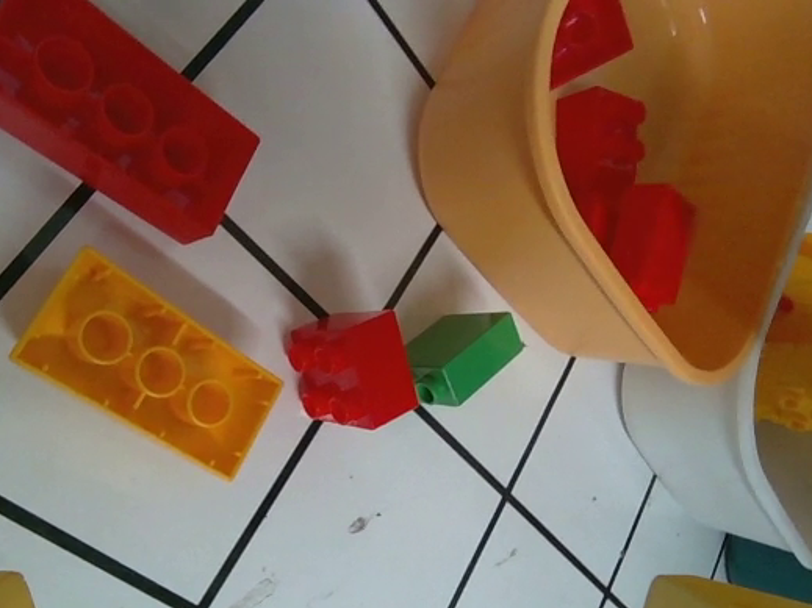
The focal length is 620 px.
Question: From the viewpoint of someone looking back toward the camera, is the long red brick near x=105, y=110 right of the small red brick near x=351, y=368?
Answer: yes

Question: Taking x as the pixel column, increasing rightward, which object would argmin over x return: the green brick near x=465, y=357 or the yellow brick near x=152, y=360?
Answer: the yellow brick

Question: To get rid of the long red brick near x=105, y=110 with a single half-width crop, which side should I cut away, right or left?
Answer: left

